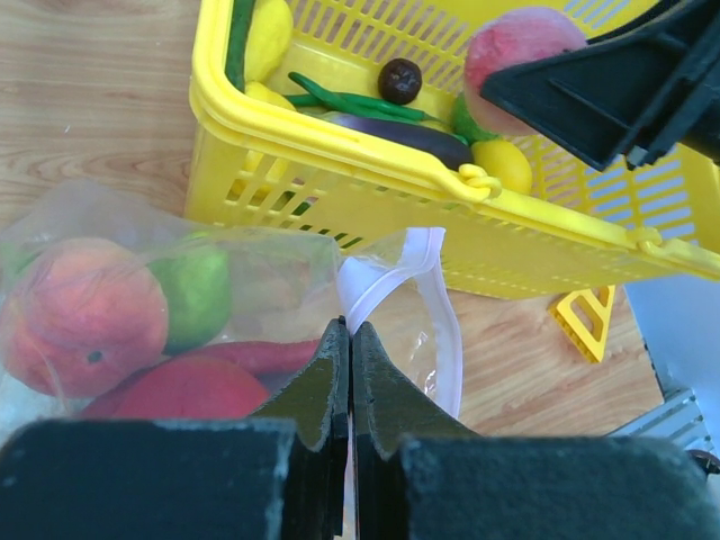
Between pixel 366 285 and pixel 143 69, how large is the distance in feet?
1.342

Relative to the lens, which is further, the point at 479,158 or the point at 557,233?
the point at 479,158

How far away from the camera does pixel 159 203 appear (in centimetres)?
41.5

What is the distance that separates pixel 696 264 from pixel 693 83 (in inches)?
6.35

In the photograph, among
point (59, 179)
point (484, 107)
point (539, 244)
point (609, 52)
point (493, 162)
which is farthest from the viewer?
point (493, 162)

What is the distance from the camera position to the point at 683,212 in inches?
17.01

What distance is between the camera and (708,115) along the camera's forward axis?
9.50 inches

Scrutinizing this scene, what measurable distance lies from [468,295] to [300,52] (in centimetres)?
32.6

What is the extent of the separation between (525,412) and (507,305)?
125 millimetres

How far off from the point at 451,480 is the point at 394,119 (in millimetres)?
543

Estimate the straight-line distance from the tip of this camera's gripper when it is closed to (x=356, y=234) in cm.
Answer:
21.0

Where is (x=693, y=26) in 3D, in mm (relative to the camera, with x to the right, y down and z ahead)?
(148, -108, 215)

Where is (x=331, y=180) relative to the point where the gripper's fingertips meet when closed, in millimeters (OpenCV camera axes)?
(-13, -68, 121)

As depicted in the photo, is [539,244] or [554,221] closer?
[554,221]

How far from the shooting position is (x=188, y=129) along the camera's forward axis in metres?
0.445

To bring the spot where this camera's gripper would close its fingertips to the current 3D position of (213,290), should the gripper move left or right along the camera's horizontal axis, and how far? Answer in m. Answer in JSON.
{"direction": "left", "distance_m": 0.087}

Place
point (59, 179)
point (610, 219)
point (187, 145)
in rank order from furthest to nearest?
point (610, 219) > point (187, 145) > point (59, 179)

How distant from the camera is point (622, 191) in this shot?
488 millimetres

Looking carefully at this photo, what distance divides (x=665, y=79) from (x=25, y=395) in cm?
36.2

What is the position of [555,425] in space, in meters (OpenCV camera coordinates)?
(0.229, 0.183, 0.567)

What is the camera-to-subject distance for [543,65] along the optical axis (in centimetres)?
24.6

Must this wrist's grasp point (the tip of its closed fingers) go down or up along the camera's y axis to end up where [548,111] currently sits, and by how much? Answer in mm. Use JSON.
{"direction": "up", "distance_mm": 103}

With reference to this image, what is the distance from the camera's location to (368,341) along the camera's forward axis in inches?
4.84

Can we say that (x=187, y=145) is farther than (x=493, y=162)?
No

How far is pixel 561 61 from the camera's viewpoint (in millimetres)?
243

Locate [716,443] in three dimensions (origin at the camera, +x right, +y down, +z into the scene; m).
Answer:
(0.528, 0.258, 0.714)

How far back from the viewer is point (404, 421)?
78 millimetres
